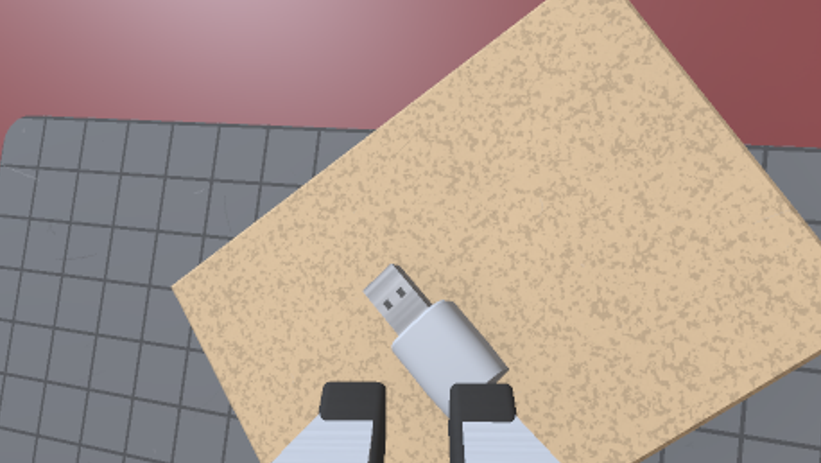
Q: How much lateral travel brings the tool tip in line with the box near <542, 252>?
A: right 1 inch
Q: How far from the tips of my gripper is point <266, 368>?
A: 2 inches
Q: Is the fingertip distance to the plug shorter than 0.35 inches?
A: nope
